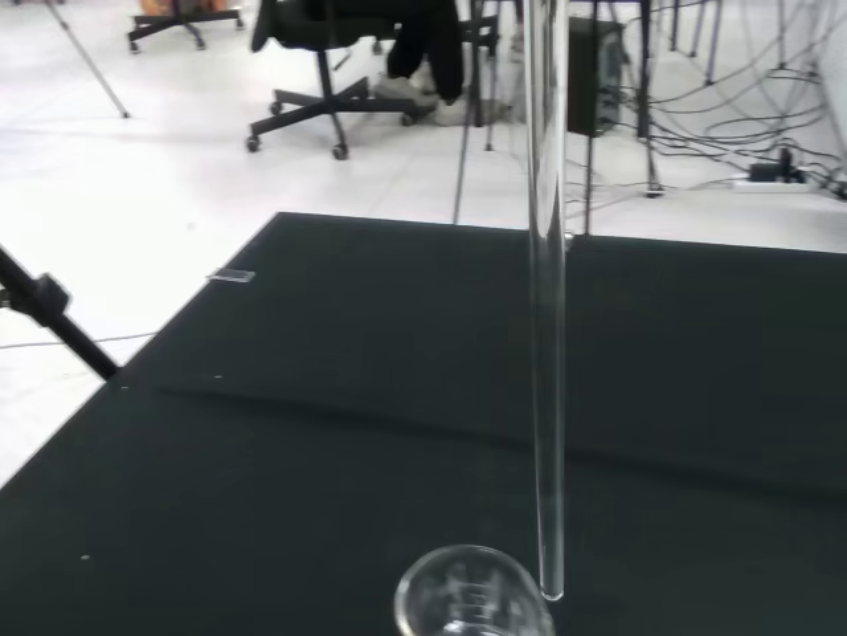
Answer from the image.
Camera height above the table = 43 centimeters
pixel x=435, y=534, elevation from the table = 0 centimeters
